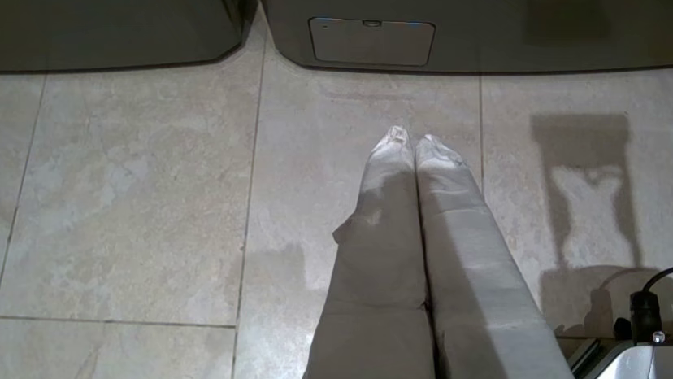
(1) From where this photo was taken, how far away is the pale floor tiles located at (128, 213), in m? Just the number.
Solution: 0.755
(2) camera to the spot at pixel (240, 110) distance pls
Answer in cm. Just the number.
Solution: 79.1
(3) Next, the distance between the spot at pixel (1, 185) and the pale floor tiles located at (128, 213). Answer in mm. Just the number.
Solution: 191
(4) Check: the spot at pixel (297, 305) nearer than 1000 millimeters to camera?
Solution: yes
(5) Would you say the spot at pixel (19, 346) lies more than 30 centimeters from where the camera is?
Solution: yes
